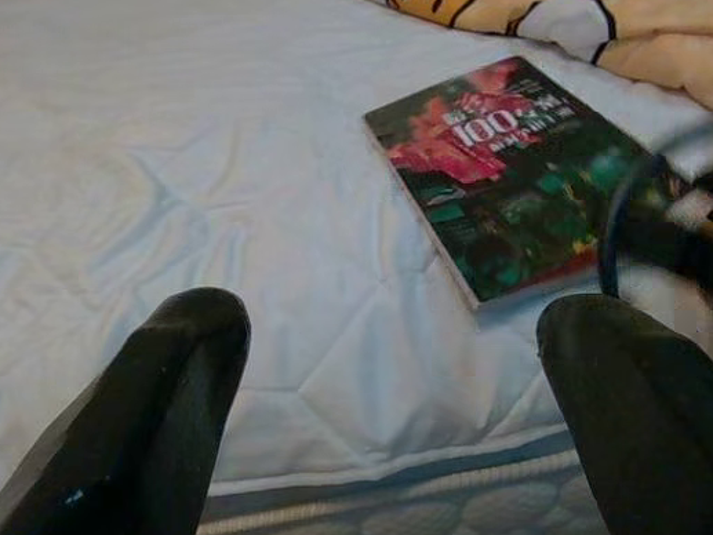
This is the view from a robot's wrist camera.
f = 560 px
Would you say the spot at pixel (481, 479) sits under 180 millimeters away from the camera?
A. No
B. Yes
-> A
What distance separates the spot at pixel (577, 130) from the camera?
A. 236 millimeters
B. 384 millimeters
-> B
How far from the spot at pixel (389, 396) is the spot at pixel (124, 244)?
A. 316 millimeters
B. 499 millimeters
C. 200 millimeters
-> C
